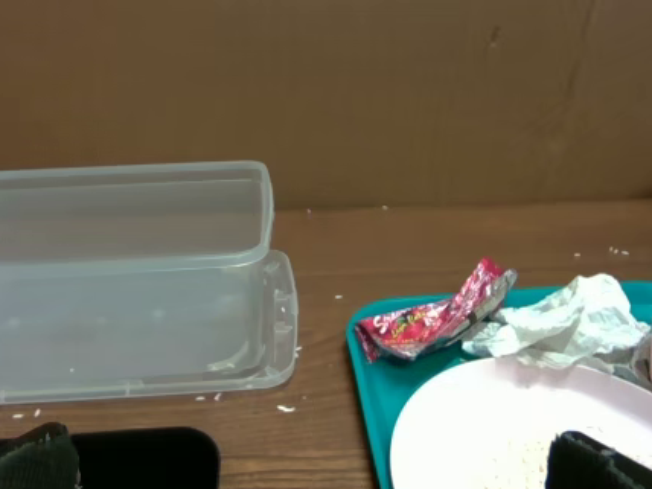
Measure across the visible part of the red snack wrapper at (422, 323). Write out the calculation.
Real size ~ 13.3 cm
Edges: (365, 352), (515, 277)
Size in the image = sqrt((515 - 365)**2 + (352 - 277)**2) = 168 px
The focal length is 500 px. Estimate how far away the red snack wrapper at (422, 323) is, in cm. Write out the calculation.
Depth = focal length * real size / size in the image = 500 * 13.3 / 168 = 39.6 cm
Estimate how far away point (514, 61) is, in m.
0.542
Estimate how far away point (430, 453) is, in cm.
27.9
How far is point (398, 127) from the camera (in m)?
0.573
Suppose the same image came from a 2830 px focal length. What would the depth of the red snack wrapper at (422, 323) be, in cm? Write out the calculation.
Depth = focal length * real size / size in the image = 2830 * 13.3 / 168 = 224.0 cm
